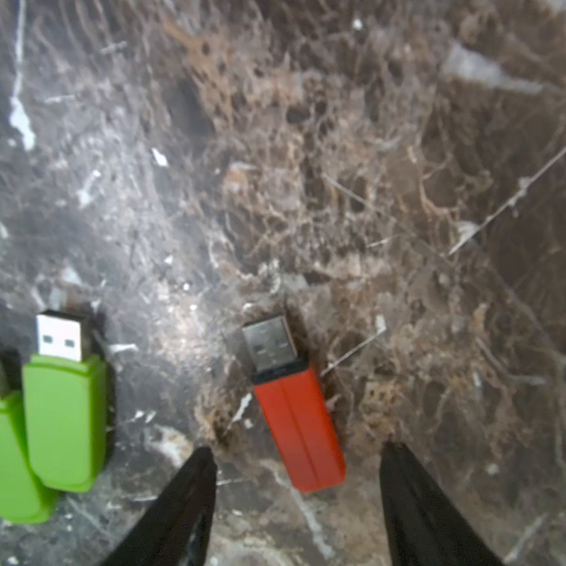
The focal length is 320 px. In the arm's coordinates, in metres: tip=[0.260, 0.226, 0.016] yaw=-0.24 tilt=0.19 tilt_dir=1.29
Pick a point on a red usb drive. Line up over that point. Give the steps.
Red usb drive: pixel (287, 387)
Spot straight below the gripper: (302, 462)
Offset right in the picture ≈ -0.005 m
Offset up in the picture ≈ 0.025 m
Picture right, in the arm's axes = (cos(yaw), sin(yaw)) = (cos(-0.24), sin(-0.24)) = (0.971, -0.238)
Picture up, in the arm's axes = (-sin(yaw), cos(yaw)) = (0.238, 0.971)
Move = offset right × picture right + offset up × picture up = -0.005 × (0.971, -0.238) + 0.025 × (0.238, 0.971) = (0.001, 0.025) m
Goal = tip + move = (0.260, 0.226) + (0.001, 0.025) = (0.261, 0.251) m
Length of the move = √(0.001² + 0.025²) = 0.025 m
Already lined up (within 0.02 m)? 0.025 ≥ 0.02, so no
